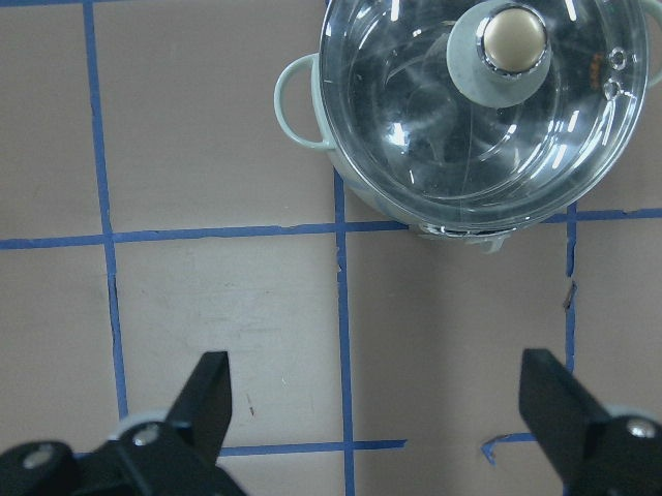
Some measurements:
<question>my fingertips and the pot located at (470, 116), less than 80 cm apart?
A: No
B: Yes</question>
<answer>B</answer>
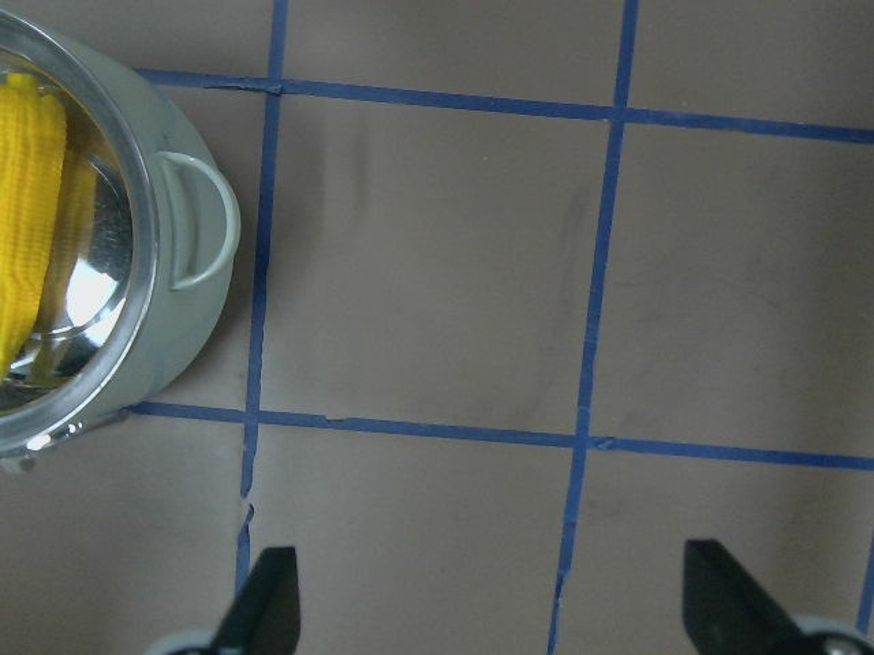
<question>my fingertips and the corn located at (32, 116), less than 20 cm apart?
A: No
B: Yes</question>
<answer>A</answer>
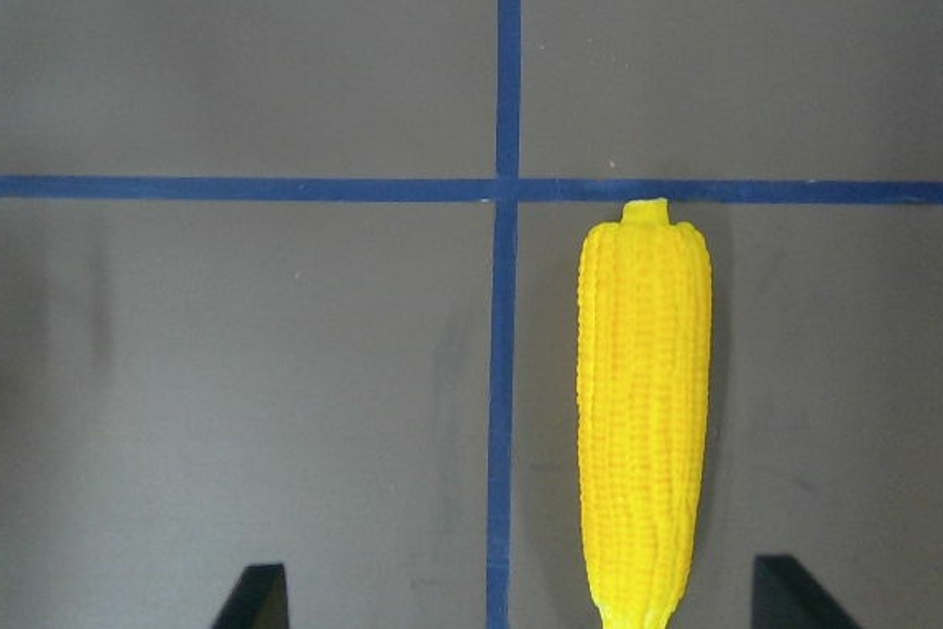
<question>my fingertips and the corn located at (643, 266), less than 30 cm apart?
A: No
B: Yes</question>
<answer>B</answer>
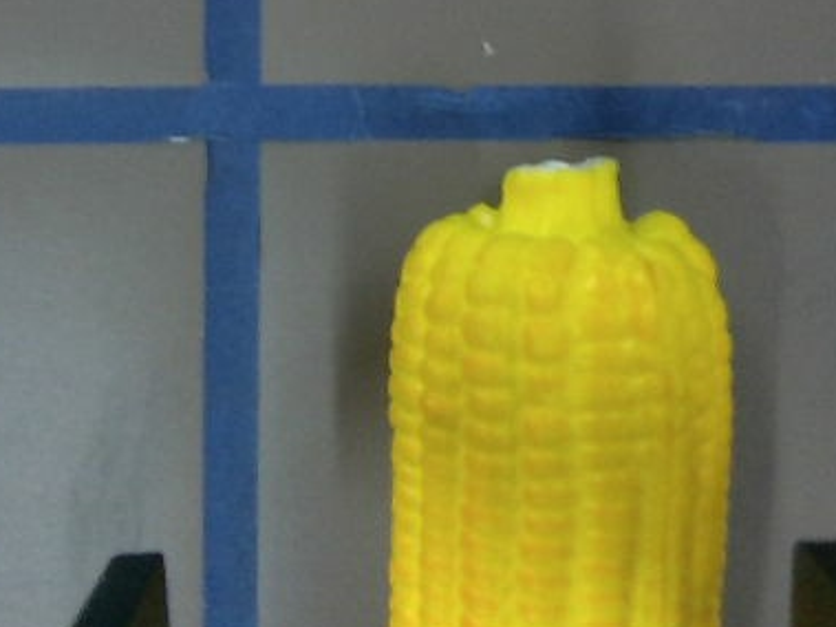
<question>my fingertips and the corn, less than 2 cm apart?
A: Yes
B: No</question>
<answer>B</answer>
